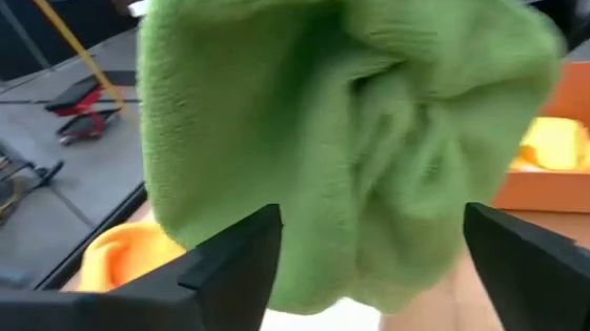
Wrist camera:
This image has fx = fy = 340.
Hey, is the hand aimed at the green towel at 359,109 to within about 5 centimeters?
Answer:
yes
Measure the gap from the fingertips to the orange microfiber towel at 134,248.
Answer:
39.7 centimeters
Which way, and how far, should the hand shift sideways to be centered on the yellow towel at 560,146?
Answer:
26.8 centimeters to the right
